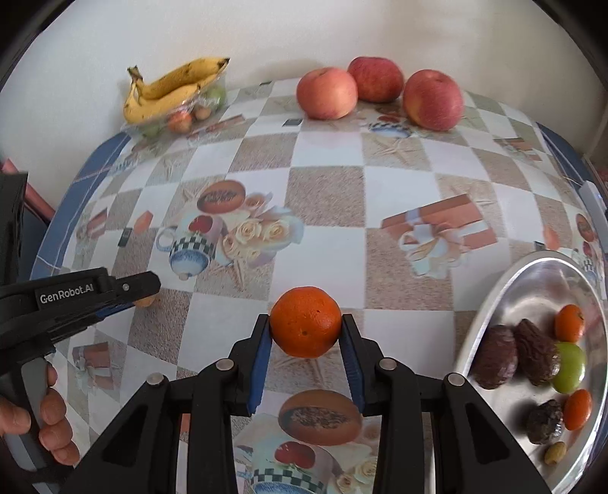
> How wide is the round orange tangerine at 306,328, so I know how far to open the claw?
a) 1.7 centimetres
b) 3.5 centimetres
b
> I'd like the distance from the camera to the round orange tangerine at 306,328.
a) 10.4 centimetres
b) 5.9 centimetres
a
